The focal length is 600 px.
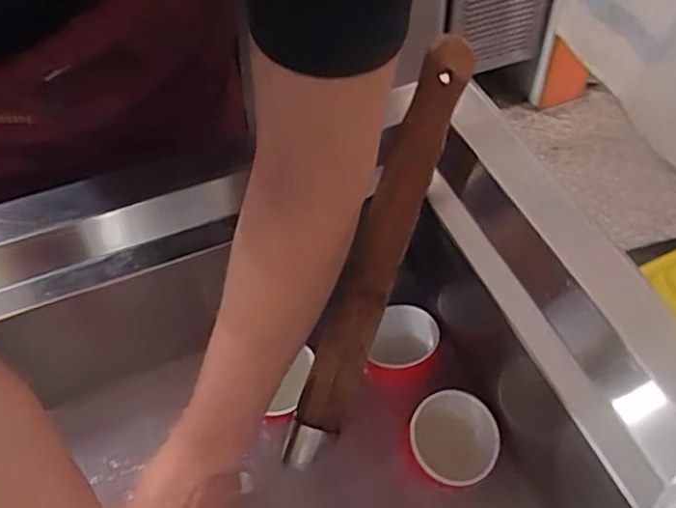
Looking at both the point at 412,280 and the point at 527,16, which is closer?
the point at 412,280

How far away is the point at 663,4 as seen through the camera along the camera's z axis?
3.049ft

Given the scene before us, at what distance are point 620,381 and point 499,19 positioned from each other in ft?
4.539

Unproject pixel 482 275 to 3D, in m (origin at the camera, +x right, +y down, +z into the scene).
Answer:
(0.098, 0.015, 0.403)

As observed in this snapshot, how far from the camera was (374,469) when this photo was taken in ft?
1.540

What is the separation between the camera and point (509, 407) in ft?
1.469

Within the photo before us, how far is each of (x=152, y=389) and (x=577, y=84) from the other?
147.2cm

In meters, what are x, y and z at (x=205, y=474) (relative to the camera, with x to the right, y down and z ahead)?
(-0.087, 0.145, 0.403)

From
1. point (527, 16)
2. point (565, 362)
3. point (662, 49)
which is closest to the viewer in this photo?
point (565, 362)

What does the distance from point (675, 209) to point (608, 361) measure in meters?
1.236

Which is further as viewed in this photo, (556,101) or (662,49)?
(556,101)

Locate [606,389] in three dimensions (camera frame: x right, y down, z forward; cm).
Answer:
(15.9, 8.1, 34.8)

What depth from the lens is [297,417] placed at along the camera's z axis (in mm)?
468

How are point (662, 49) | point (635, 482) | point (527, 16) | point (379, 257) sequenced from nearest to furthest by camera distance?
1. point (635, 482)
2. point (379, 257)
3. point (662, 49)
4. point (527, 16)

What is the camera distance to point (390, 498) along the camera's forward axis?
1.500 ft

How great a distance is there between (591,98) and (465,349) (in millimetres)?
1391

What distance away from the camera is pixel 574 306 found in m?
0.371

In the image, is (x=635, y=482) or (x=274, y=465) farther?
(x=274, y=465)

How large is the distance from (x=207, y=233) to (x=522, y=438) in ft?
0.904

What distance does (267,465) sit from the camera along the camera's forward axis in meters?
0.472

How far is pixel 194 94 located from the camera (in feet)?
1.752

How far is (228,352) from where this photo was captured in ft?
1.259

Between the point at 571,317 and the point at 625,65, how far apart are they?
0.860 metres
